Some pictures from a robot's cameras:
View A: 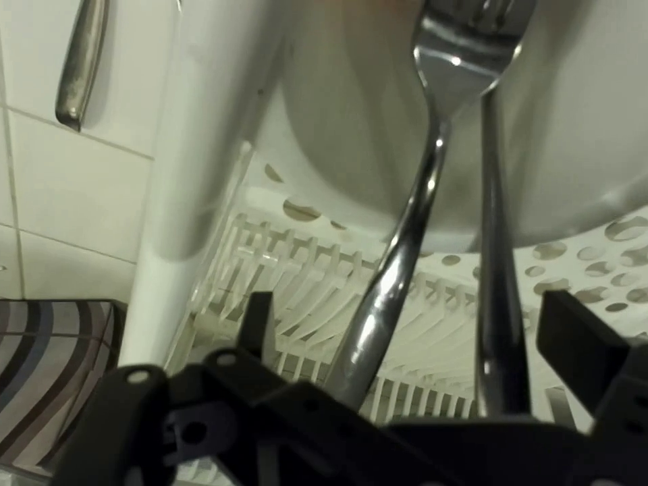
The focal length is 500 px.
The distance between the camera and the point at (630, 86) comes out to 5 inches.
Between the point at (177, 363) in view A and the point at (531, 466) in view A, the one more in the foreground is the point at (531, 466) in view A.
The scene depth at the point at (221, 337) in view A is 17 inches.
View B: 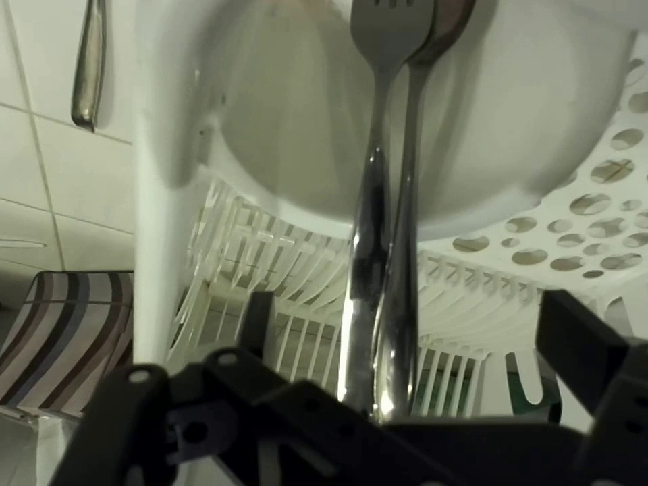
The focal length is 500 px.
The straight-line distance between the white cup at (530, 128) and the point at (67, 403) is 16 inches.
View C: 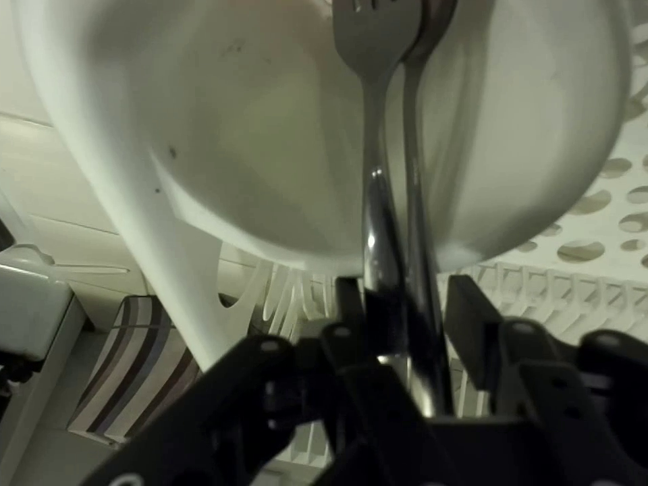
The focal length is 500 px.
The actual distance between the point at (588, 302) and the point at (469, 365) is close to 8 inches.
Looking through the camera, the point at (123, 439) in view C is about 15 inches away.
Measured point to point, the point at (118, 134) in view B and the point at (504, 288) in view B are 11 inches apart.
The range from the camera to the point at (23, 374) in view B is 17 inches.
